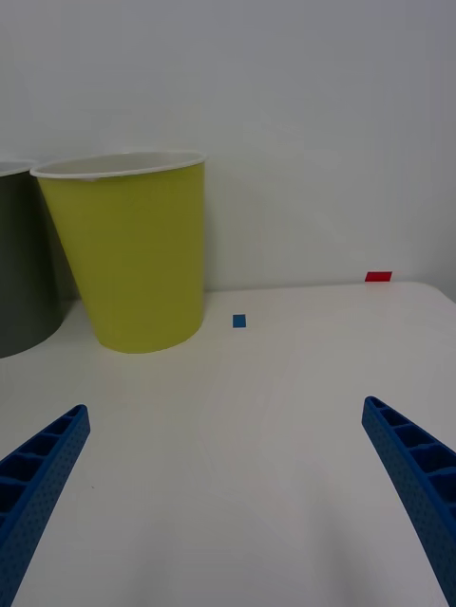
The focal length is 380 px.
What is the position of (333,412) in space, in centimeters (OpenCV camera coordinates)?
(10.8, 10.4, 36.5)

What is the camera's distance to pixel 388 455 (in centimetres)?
12.9

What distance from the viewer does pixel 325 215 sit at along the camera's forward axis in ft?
1.873

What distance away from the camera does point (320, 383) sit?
40.5 cm

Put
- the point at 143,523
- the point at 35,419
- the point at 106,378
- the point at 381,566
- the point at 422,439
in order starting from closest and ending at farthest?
the point at 422,439
the point at 381,566
the point at 143,523
the point at 35,419
the point at 106,378

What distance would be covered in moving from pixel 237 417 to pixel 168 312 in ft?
0.555

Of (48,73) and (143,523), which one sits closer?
(143,523)

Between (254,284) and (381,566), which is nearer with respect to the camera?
(381,566)

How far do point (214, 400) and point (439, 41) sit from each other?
505 millimetres

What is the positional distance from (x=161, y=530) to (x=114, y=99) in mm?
525

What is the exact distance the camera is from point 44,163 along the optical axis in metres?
0.558

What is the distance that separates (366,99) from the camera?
0.487 meters

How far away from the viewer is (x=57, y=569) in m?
0.267

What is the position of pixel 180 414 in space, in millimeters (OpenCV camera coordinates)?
(-44, 112, 385)

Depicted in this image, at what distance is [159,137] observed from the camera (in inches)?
21.01

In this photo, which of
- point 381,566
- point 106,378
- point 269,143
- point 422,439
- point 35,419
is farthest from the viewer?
point 269,143

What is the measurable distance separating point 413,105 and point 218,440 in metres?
0.487

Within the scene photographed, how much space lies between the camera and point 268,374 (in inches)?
16.83

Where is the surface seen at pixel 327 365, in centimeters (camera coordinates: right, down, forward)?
(11.9, 6.8, 43.1)

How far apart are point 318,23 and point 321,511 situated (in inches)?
20.76

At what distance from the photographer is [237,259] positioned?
0.615m

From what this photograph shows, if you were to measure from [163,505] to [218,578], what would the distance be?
0.230ft

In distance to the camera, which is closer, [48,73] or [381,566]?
[381,566]
